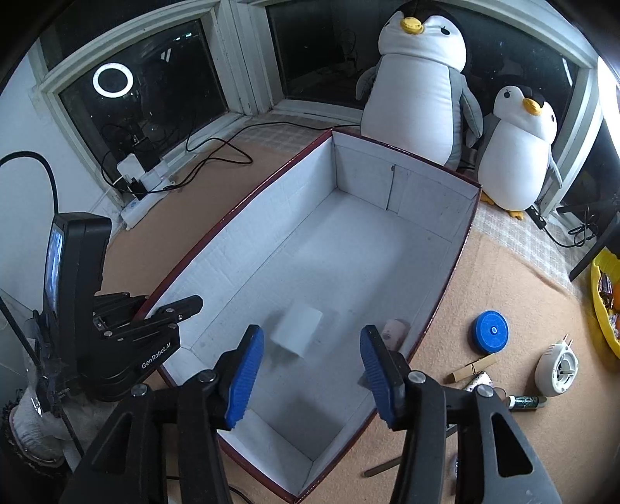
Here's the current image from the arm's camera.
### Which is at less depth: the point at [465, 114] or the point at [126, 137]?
the point at [465, 114]

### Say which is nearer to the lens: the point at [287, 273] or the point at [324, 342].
the point at [324, 342]

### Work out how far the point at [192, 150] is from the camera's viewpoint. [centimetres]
approximately 45.0 cm

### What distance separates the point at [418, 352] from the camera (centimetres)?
approximately 22.1 cm

